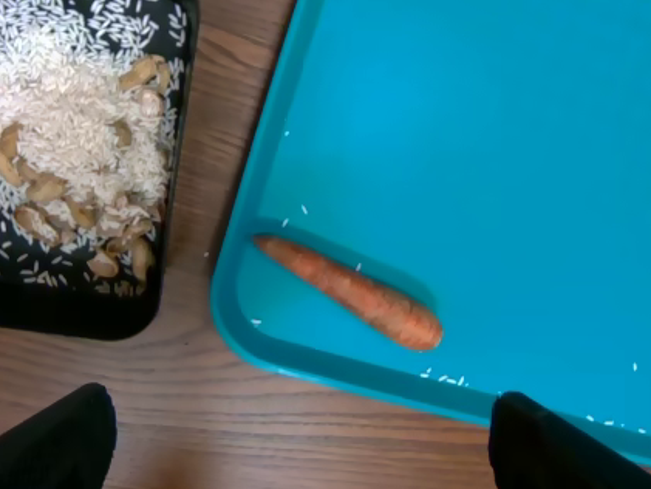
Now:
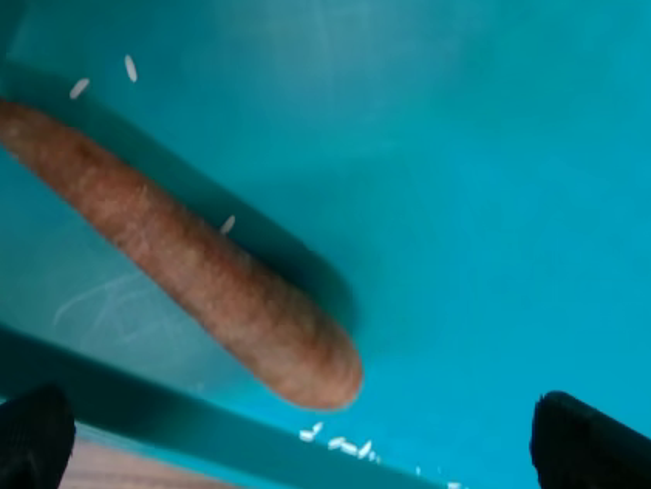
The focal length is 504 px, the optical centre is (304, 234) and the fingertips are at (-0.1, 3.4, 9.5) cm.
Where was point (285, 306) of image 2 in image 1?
[393, 297]
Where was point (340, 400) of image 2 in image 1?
[432, 341]
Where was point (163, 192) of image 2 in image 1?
[328, 258]
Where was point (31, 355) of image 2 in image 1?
[280, 346]
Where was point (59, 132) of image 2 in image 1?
[284, 243]
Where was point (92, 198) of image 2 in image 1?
[301, 267]
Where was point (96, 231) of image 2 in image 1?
[305, 280]
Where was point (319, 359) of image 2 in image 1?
[415, 320]
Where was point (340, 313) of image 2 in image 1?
[424, 300]
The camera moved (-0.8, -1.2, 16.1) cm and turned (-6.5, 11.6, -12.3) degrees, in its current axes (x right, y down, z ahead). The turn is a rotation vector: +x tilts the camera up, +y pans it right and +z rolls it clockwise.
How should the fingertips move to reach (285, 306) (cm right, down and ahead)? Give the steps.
In image 1: (393, 297)
Lens distortion: small
Without the rotation = (393, 297) rotated by (6.5, -11.6, 12.3) degrees = (281, 246)
Disparity in y = 246 - 306 = -60 px
Pixels from centre = 246 - 234 = 12 px
Depth = (focal length · move down - pixels from centre · move ahead) / disparity = (504 · (-1.2) - 12 · 16.1) / (-60) = (-604.8 - 193.2) / (-60) = -798 / (-60) = 13.3 cm
Right of the camera = (x - centre x) · depth / focal length = (285 - 304) · 13.3 / 504 = -0.5 cm
Down from the camera = (y - centre y) · depth / focal length = (306 - 234) · 13.3 / 504 = 1.9 cm
Offset = (right, down, depth) - fingertips = (-0.5, 1.9, 13.3) - (-0.1, 3.4, 9.5) = (-0.4, -1.5, 3.8) cm
Between the fingers? no
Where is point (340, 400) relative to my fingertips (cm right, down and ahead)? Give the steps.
In image 1: (432, 341)
Lens distortion: small
Without the rotation = (432, 341) rotated by (6.5, -11.6, 12.3) degrees = (308, 294)
Disparity in y = 294 - 400 = -106 px
Pixels from centre = 294 - 234 = 60 px
Depth = (focal length · move down - pixels from centre · move ahead) / disparity = (504 · (-1.2) - 60 · 16.1) / (-106) = (-604.8 - 966) / (-106) = -1570.8 / (-106) = 14.8 cm
Right of the camera = (x - centre x) · depth / focal length = (340 - 304) · 14.8 / 504 = 1.1 cm
Down from the camera = (y - centre y) · depth / focal length = (400 - 234) · 14.8 / 504 = 4.9 cm
Offset = (right, down, depth) - fingertips = (1.1, 4.9, 14.8) - (-0.1, 3.4, 9.5) = (1.2, 1.5, 5.3) cm
Between the fingers? no
